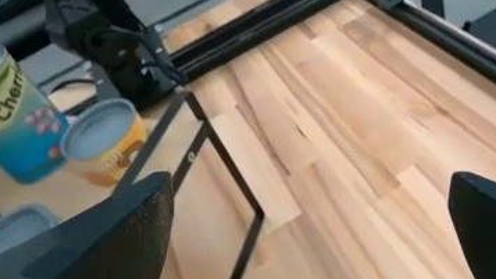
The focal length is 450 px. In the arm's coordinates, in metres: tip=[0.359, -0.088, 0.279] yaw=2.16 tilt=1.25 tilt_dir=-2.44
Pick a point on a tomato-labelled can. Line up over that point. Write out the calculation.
Tomato-labelled can: at (104, 136)
Spot straight below the gripper: below the image
Gap right in the image ≈ -0.183 m
Gap up in the image ≈ 0.180 m
Image right, in the arm's axes = (cos(yaw), sin(yaw)) = (cos(2.16), sin(2.16)) = (-0.556, 0.831)
Image up, in the arm's axes = (-sin(yaw), cos(yaw)) = (-0.831, -0.556)
Move = gap right × image right + gap up × image up = -0.183 × (-0.556, 0.831) + 0.180 × (-0.831, -0.556) = (-0.048, -0.252) m
Goal = tip + move = (0.359, -0.088) + (-0.048, -0.252) = (0.311, -0.340) m
Length of the move = √((-0.048)² + (-0.252)²) = 0.257 m
Lined up to begin with (within 0.02 m)? 0.257 ≥ 0.02, so no
